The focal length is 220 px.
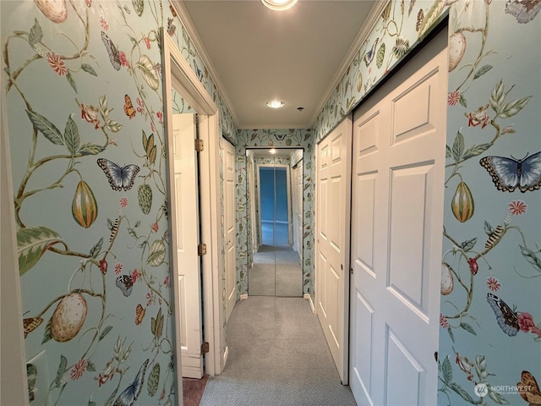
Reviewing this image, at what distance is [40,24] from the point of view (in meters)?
0.41

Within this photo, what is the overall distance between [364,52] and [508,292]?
49.2 inches

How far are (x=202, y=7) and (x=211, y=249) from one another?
144 centimetres

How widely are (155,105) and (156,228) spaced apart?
18.1 inches

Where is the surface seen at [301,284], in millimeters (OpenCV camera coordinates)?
(446, 1180, 3135)

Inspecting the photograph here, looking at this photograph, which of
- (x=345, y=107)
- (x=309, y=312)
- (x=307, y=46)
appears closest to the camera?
(x=307, y=46)

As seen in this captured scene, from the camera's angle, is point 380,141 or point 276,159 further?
point 276,159

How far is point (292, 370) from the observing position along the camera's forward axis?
179cm

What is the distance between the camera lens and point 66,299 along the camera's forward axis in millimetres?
462

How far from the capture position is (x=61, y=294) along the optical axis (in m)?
0.45

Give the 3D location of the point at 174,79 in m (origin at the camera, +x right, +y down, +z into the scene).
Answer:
(-0.50, -0.64, 1.12)

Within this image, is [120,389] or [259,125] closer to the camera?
[120,389]

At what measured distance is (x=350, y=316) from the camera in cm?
160

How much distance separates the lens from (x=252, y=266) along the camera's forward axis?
3238 millimetres

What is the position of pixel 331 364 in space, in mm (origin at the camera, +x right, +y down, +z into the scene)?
(520, 1373, 1838)

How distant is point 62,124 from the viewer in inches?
18.1

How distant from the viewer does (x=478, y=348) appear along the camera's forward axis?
555 mm

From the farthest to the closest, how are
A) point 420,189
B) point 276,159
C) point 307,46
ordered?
point 276,159 > point 307,46 > point 420,189

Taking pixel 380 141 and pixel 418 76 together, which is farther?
pixel 380 141

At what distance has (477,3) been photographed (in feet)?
1.82

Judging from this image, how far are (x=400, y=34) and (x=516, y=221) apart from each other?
827mm

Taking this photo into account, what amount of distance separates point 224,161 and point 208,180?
0.63 m

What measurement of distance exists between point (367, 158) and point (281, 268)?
2.36m
